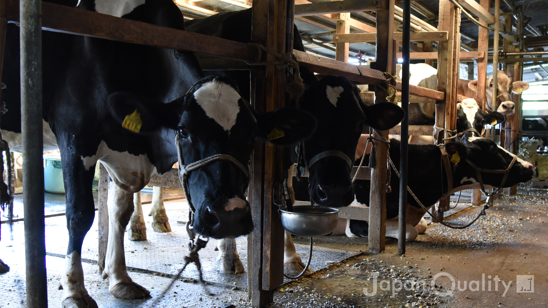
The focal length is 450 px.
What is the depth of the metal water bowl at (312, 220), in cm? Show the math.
Edges: (281, 220), (337, 220)
Real span ≈ 32.6 cm
Span in pixels = 337 - 281 = 56 px
Distance from the camera = focal length · real span / span in pixels = 450 · 32.6 / 56 = 262.0 cm
